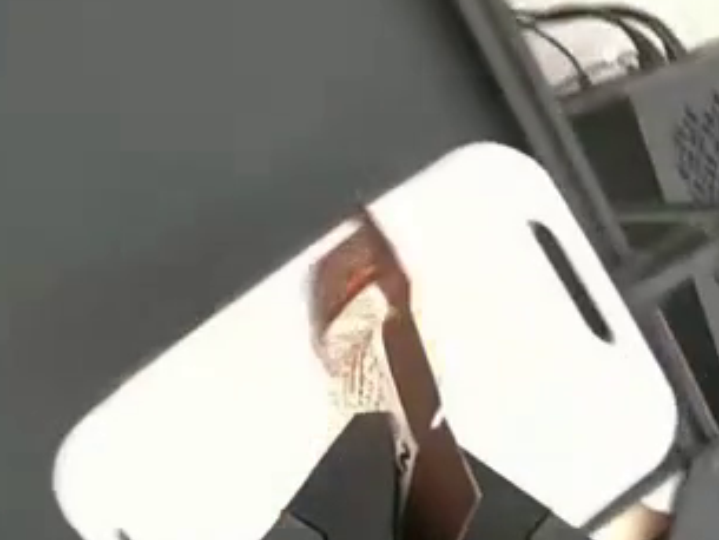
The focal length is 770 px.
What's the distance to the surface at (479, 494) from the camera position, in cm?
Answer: 7.9 centimeters
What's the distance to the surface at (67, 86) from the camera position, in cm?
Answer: 29.7 centimeters
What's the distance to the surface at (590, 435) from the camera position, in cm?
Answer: 28.7 centimeters
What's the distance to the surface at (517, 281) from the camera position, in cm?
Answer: 27.9 centimeters
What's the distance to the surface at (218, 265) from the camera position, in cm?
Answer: 31.7 centimeters
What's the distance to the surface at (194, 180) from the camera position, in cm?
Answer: 31.3 centimeters
